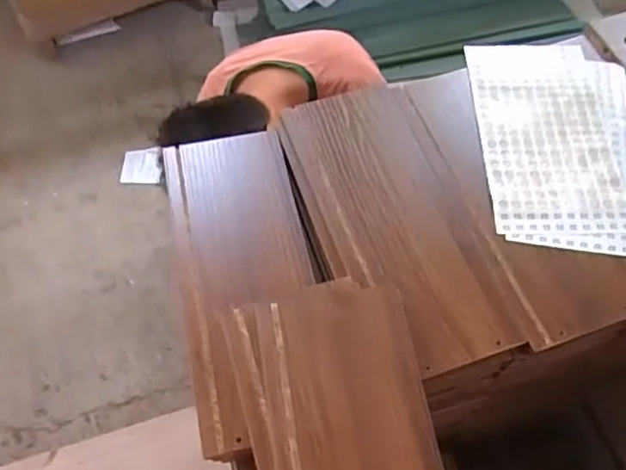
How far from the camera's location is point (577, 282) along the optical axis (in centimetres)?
54.3

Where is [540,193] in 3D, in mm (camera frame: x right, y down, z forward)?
(212, -39, 583)

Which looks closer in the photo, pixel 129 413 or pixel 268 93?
pixel 268 93

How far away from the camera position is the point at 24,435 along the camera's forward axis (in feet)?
4.563

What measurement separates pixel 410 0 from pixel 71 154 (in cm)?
118.0

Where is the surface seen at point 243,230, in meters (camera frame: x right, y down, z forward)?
(-0.064, -0.004, 0.576)

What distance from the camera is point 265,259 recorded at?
0.556 metres

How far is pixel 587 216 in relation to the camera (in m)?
0.570

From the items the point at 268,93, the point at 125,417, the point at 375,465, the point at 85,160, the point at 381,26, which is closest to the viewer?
the point at 375,465

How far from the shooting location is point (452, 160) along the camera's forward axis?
1.999ft

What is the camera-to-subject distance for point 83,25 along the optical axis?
6.787ft

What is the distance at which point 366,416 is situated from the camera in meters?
0.450

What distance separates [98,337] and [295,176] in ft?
3.521

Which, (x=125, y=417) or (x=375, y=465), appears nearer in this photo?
(x=375, y=465)

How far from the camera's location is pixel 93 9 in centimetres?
206.3

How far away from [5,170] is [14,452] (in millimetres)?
842

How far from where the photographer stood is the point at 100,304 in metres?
1.552

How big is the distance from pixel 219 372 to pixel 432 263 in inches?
8.02

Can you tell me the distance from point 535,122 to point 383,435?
358mm

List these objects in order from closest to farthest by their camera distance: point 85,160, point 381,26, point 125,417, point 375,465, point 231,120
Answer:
point 375,465, point 231,120, point 125,417, point 85,160, point 381,26

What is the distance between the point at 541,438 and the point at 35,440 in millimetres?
1067

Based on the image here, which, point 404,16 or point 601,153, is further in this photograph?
point 404,16

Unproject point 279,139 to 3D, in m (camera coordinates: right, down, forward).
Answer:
(-0.034, -0.097, 0.632)
